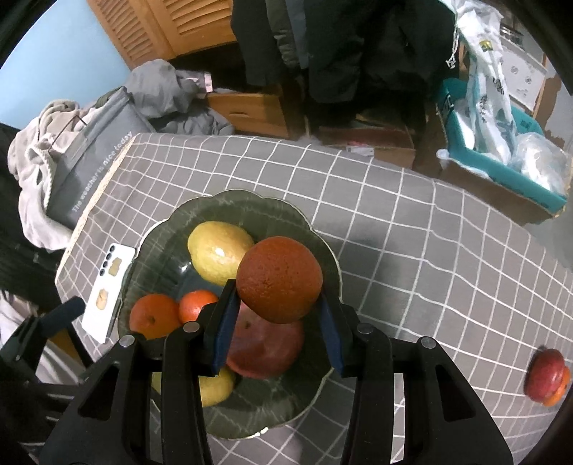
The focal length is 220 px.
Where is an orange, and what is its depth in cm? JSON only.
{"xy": [154, 317], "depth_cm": 18.4}
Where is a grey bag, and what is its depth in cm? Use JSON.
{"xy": [114, 134], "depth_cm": 37.1}
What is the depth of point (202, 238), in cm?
20.4
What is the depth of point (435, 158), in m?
0.352
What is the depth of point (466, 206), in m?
0.177
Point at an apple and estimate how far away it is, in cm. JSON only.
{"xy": [263, 349], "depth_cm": 13.8}
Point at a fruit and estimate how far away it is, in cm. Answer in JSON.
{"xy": [279, 275], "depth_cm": 9.6}
